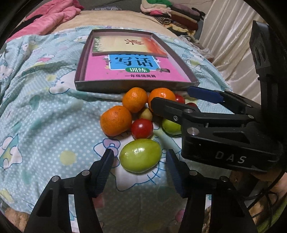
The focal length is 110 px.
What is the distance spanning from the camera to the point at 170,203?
0.381 feet

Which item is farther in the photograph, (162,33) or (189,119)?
(162,33)

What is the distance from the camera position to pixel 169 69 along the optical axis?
237 millimetres

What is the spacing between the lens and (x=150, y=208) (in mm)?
109

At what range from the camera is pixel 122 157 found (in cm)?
11.9

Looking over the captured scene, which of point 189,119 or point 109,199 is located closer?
point 189,119

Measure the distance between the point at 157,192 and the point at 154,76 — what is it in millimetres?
200

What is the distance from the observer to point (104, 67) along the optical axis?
0.631 feet

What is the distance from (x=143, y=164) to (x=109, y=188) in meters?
0.050

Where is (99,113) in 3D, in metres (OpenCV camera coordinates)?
(-0.057, -0.013, 0.144)

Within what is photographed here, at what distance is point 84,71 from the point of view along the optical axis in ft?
0.565

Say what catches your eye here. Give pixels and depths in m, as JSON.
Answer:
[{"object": "shallow box tray", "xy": [136, 84], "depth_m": 0.154}]

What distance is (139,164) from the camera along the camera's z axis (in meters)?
0.114

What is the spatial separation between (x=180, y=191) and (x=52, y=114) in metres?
0.156

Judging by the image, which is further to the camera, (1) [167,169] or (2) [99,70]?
(2) [99,70]

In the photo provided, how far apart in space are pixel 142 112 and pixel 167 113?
6.2 centimetres

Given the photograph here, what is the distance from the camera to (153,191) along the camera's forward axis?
4.68 inches

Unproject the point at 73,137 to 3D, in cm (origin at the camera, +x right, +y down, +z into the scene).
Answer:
(-8.3, 1.8, 11.7)
